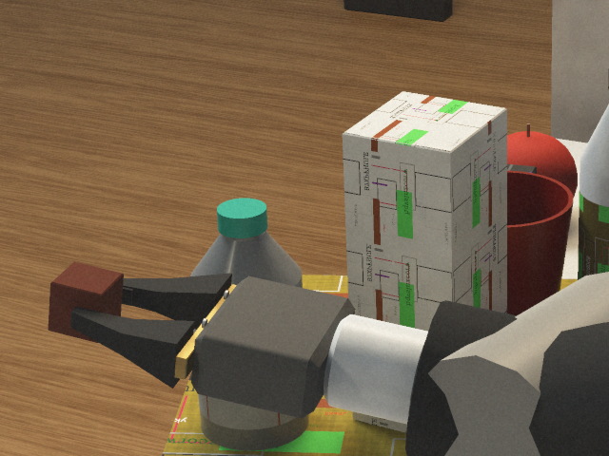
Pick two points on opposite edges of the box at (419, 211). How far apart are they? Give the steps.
Physical size ≈ 10.3 cm
Endpoints: (345, 211), (506, 211)
Apparent size = 506 - 345 = 161 px
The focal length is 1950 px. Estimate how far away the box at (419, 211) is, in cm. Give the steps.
Depth = focal length * physical size / apparent size = 1950 * 10.3 / 161 = 124.8 cm
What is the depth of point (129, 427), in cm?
290.9
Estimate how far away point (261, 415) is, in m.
1.191
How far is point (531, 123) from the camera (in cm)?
394.2
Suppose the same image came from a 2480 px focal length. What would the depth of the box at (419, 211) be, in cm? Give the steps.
Depth = focal length * physical size / apparent size = 2480 * 10.3 / 161 = 158.7 cm
